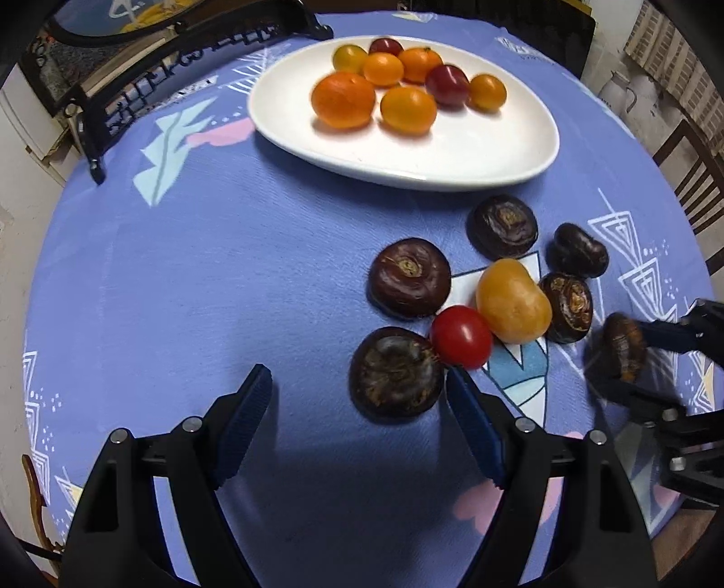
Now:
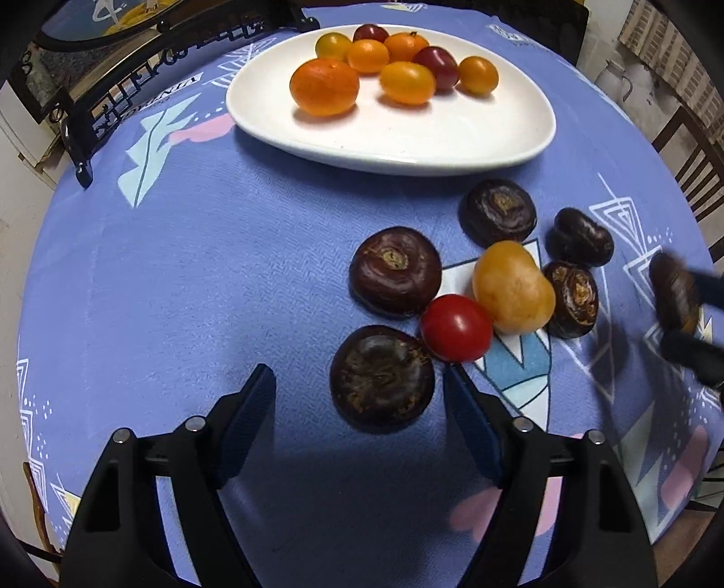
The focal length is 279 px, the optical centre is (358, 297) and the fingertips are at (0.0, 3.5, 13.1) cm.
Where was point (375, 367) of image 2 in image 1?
[391, 364]
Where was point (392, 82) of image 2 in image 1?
[407, 100]
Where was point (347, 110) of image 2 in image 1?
[364, 123]
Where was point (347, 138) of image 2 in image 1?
[364, 151]
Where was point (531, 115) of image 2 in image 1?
[537, 133]
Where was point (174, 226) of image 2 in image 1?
[193, 228]
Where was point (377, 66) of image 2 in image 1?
[391, 79]
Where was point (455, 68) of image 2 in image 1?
[466, 86]
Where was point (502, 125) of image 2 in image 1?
[508, 142]
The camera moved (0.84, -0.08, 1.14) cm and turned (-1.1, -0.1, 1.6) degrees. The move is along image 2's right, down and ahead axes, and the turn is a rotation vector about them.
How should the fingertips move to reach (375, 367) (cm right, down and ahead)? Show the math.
Same point in image 1: (391, 364)
Lens distortion: small
Corrected for the turn = (391, 364) rotated by (1.1, 0.1, -1.6) degrees = (393, 357)
Shift in x = 393 − 375 = 18 px
Pixels from centre = 393 − 358 = 35 px
Depth = (focal length × move right − pixels from centre × move ahead) ÷ shift = (279 × 0.84 − 35 × 1.14) ÷ 18 = (234.36 − 39.9) ÷ 18 = 194.46 ÷ 18 = 10.8 cm
Right of the camera = (x − centre x) × depth ÷ focal length = (375 − 358) × 10.8 ÷ 279 = 0.7 cm
Down from the camera = (y − centre y) × depth ÷ focal length = (367 − 297) × 10.8 ÷ 279 = 2.7 cm
Offset = (right, down, depth) − fingertips = (0.7, 2.7, 10.8) − (0.0, 3.5, 13.1) = (0.7, -0.8, -2.3) cm
Would closing now pinch that exact spot? maybe
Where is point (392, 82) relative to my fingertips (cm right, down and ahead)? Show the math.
Same point in image 1: (407, 100)
Lens distortion: too large to triangulate
Depth by eye ≈ 14.7 cm
Right of the camera ≈ 2.3 cm
Down from the camera ≈ -14.6 cm
Offset = (right, down, depth) − fingertips = (2.3, -14.6, 14.7) − (0.0, 3.5, 13.1) = (2.3, -18.1, 1.6) cm
Would closing now pinch that exact spot? no
